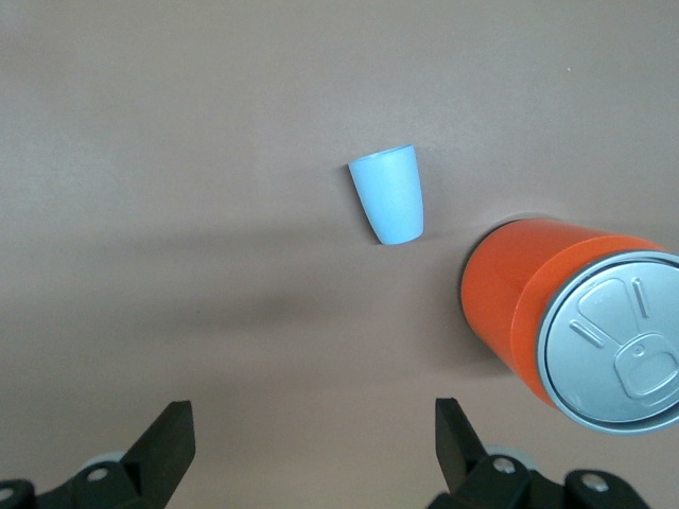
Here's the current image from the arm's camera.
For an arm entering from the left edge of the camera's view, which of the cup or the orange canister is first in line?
the cup
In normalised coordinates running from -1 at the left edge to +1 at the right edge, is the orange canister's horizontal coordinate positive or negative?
positive
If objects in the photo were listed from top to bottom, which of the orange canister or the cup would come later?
the orange canister
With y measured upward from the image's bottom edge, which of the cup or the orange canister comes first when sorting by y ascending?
the orange canister
